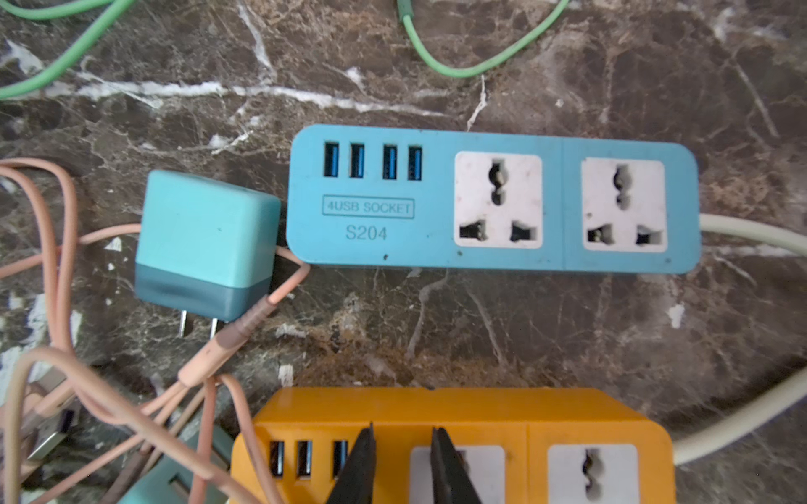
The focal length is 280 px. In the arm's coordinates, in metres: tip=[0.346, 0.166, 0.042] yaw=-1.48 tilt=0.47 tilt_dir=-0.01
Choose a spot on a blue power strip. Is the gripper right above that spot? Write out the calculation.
Blue power strip: at (488, 200)
Going straight down, the gripper lands at: (397, 370)
Error right in the picture ≈ 0.033 m
Error up in the picture ≈ 0.069 m
Picture right, in the arm's axes = (cos(yaw), sin(yaw)) = (cos(-1.48), sin(-1.48)) = (0.091, -0.996)
Picture up, in the arm's axes = (-sin(yaw), cos(yaw)) = (0.996, 0.091)
Move = error right * picture right + error up * picture up = 0.033 * (0.091, -0.996) + 0.069 * (0.996, 0.091) = (0.072, -0.027) m
New position = tip + move = (0.346, 0.166) + (0.072, -0.027) = (0.418, 0.139) m
Distance to move = sqrt(0.072^2 + (-0.027)^2) = 0.077 m
Lined up (within 0.02 m)? 0.077 >= 0.02, so no
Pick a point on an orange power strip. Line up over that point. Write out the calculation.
Orange power strip: at (480, 410)
Going straight down, the gripper lands at: (397, 370)
Error right in the picture ≈ 0.032 m
Error up in the picture ≈ -0.006 m
Picture right, in the arm's axes = (cos(yaw), sin(yaw)) = (cos(-1.48), sin(-1.48)) = (0.091, -0.996)
Picture up, in the arm's axes = (-sin(yaw), cos(yaw)) = (0.996, 0.091)
Move = error right * picture right + error up * picture up = 0.032 * (0.091, -0.996) + (-0.006) * (0.996, 0.091) = (-0.003, -0.032) m
New position = tip + move = (0.346, 0.166) + (-0.003, -0.032) = (0.343, 0.134) m
Distance to move = sqrt((-0.003)^2 + (-0.032)^2) = 0.032 m
Already lined up (within 0.02 m)? 0.032 >= 0.02, so no
